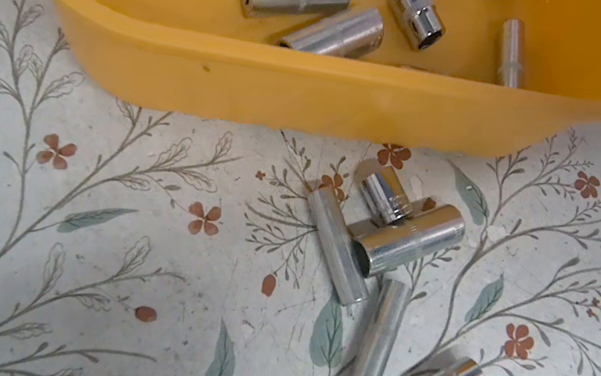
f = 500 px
So how far away from us is the spot at (57, 173) in this picture?
Approximately 0.188 m.
So how far away from us is the spot at (216, 105) in this picture?
Approximately 0.195 m.
So how far away from us is the spot at (474, 126) in this picture?
Approximately 0.203 m.
So how far away from us is the spot at (57, 326) in this picture?
Approximately 0.170 m.
So how far away from us is the spot at (13, 353) in this picture?
Approximately 0.164 m.
